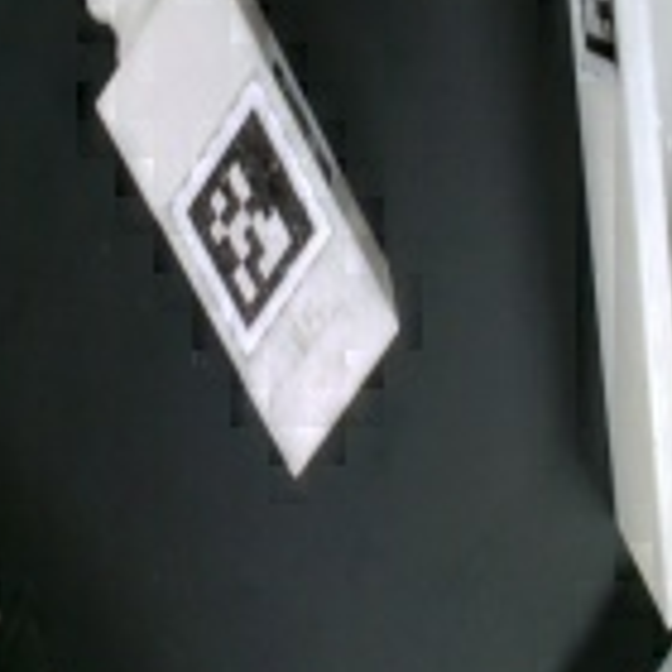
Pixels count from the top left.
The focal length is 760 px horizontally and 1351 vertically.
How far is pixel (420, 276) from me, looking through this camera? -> approximately 19.2 cm
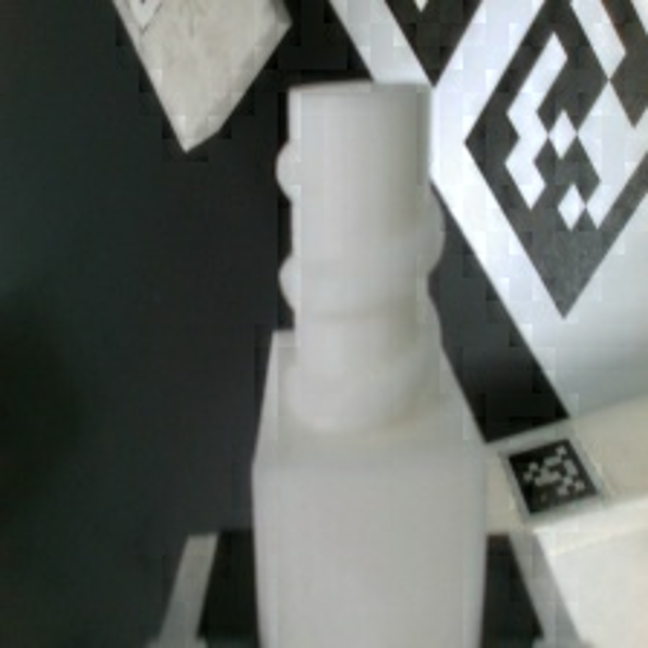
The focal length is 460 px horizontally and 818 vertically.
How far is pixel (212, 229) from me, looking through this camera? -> approximately 15.0 cm
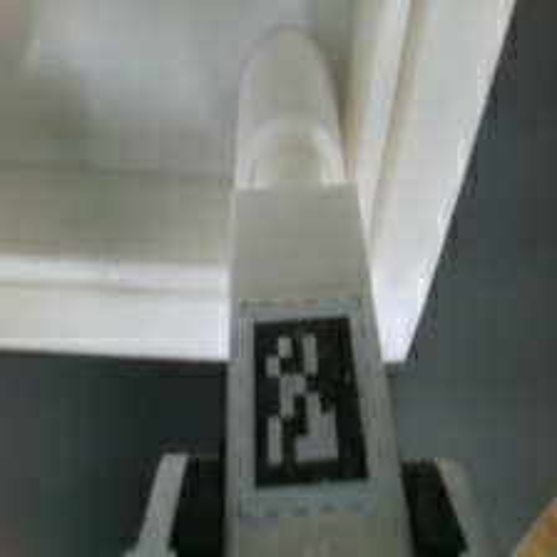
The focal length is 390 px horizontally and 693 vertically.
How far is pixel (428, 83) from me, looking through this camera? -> approximately 10.0 cm
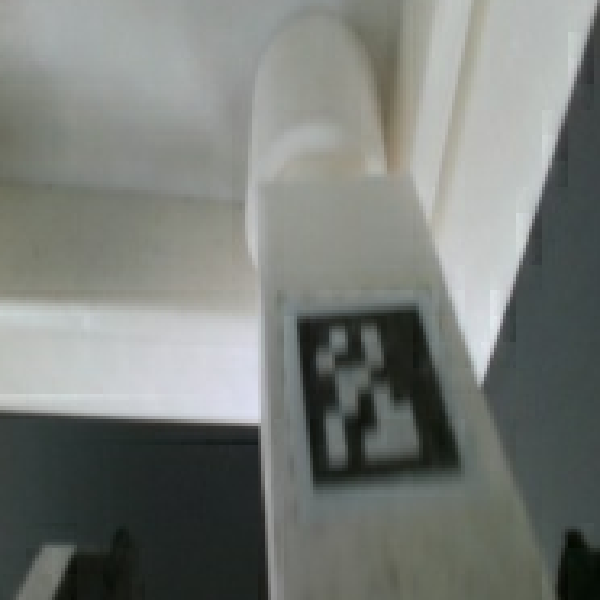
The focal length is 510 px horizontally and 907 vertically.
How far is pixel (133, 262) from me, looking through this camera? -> approximately 14.1 cm
